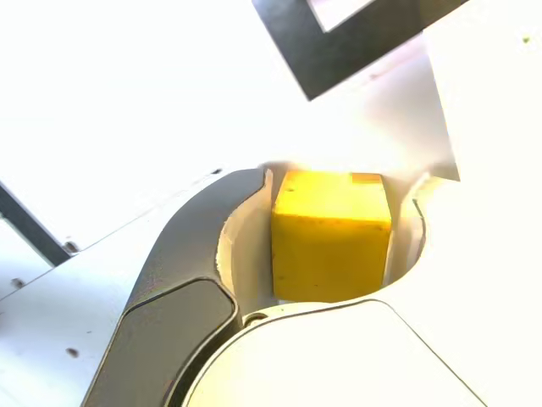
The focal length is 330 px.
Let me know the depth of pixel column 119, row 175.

Around 167 mm.

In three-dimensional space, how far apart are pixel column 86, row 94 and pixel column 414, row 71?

Around 141 mm.

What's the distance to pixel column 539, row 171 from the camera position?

Around 128 mm.

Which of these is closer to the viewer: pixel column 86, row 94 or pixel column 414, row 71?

Pixel column 414, row 71.

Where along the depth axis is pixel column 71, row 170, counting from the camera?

Around 171 mm.

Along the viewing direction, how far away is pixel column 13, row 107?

Around 161 mm.

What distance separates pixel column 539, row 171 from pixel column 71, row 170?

Around 213 mm.

